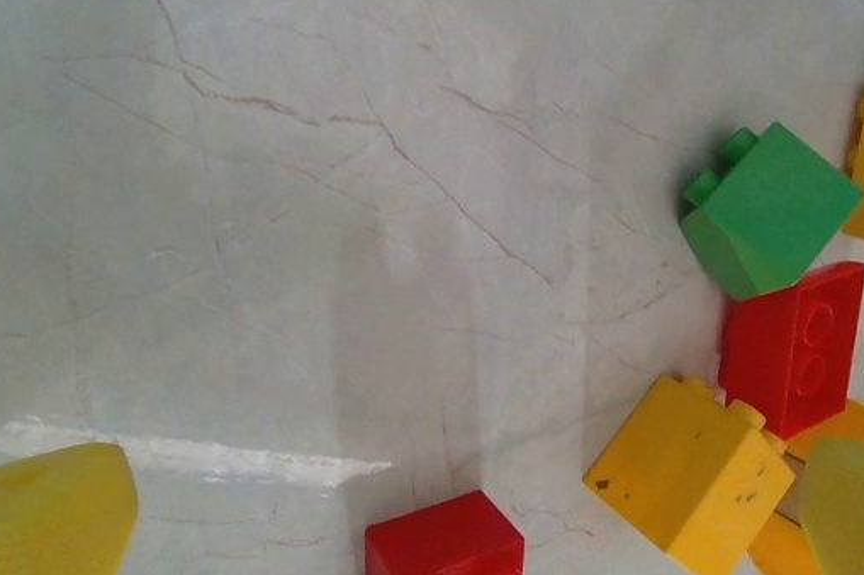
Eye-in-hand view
The green brick at pixel (766,214) less wide than 14 millimetres? Yes or no?
Answer: no
How long would a straight line from the green brick at pixel (766,214) to the red lego at pixel (445,562) be? I need it in mm. Leave out the unit.
Answer: 110
How far does the camera sit from the green brick at pixel (766,214)? I need it in mm. Leave out the unit.
Answer: 163
